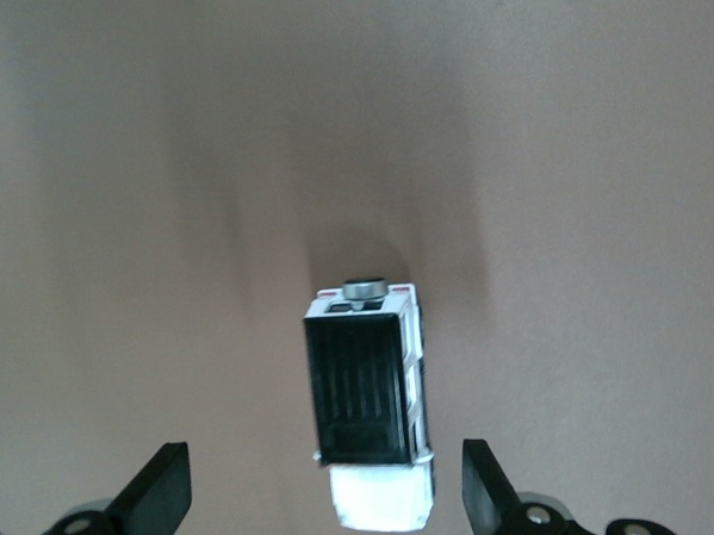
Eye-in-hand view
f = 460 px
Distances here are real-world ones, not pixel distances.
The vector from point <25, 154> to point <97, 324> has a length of 112 millimetres.
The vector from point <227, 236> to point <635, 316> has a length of 214 millimetres.
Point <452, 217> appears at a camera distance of 233 millimetres.
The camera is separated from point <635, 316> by 219 millimetres.
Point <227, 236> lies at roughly 259 millimetres from the camera.
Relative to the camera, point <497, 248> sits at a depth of 229 millimetres.
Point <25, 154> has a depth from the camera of 280 millimetres.
